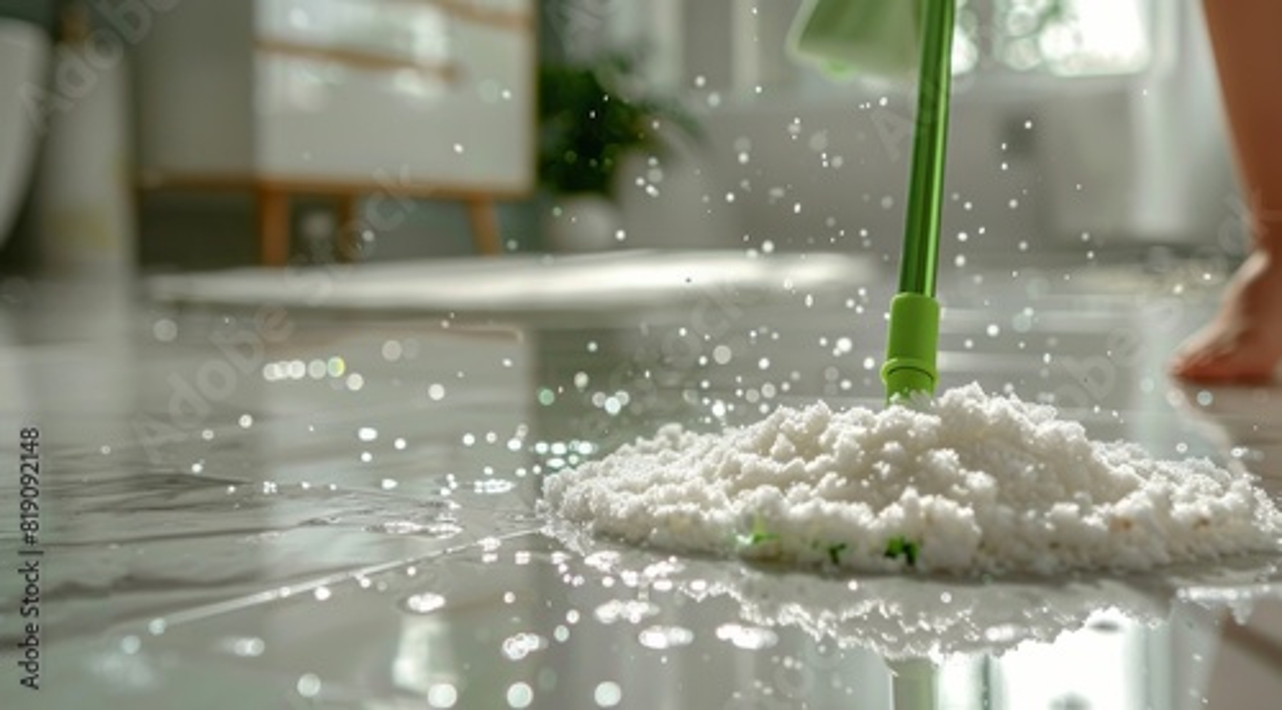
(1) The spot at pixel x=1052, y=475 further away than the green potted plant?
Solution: No
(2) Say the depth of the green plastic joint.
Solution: Roughly 190 centimeters
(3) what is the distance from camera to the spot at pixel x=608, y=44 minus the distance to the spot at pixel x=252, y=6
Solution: Roughly 120 centimeters
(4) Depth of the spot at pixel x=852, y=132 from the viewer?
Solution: Roughly 485 centimeters
